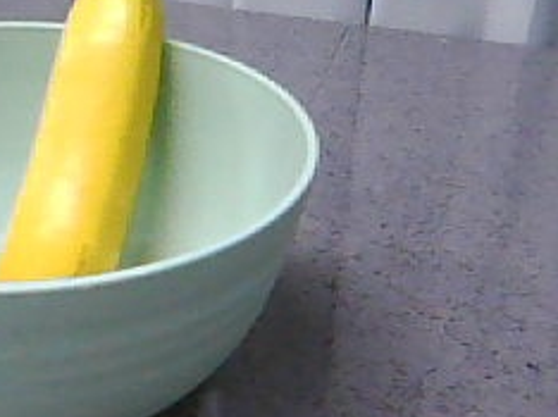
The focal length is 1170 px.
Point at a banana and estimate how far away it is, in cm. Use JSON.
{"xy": [75, 203], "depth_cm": 40.5}
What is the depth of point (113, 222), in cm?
41.3
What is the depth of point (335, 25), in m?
0.772
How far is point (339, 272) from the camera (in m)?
0.496
